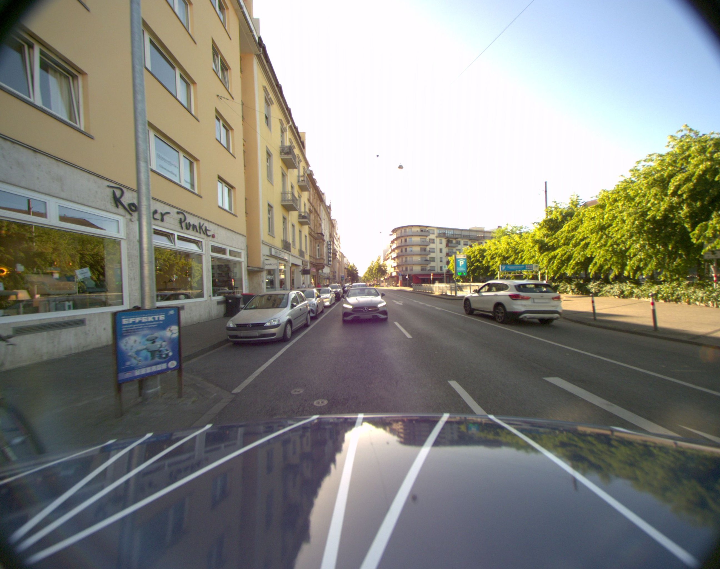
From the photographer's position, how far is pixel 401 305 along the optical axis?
19533mm

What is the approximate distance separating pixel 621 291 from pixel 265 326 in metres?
21.0

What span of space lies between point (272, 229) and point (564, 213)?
24660 millimetres

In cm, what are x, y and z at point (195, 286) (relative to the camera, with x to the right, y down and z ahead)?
(-693, -1, 1056)

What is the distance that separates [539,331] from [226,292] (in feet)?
48.0

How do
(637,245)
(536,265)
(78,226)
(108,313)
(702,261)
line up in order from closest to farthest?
1. (108,313)
2. (78,226)
3. (702,261)
4. (637,245)
5. (536,265)

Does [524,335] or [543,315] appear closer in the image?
[543,315]

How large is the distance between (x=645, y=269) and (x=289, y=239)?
82.3ft

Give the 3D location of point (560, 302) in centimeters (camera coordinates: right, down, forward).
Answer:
(582, 46, 741)

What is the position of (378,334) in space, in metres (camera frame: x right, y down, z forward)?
(0.58, 1.62, 8.72)

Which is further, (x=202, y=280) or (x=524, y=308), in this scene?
(x=202, y=280)

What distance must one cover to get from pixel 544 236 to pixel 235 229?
25750 mm

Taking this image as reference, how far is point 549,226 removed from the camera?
2310 cm

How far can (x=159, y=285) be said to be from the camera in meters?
14.3

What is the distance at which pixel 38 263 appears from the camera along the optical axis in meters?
14.2

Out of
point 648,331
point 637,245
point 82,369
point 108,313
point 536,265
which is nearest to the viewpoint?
point 82,369

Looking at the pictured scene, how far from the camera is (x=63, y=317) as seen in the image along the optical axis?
18.7 feet

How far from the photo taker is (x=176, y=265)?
12.7 metres

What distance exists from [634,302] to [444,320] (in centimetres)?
1295

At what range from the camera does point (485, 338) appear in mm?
7962

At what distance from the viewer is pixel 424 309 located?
16091 millimetres

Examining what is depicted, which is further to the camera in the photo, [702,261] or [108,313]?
[702,261]

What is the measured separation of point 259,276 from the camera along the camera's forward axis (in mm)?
16790
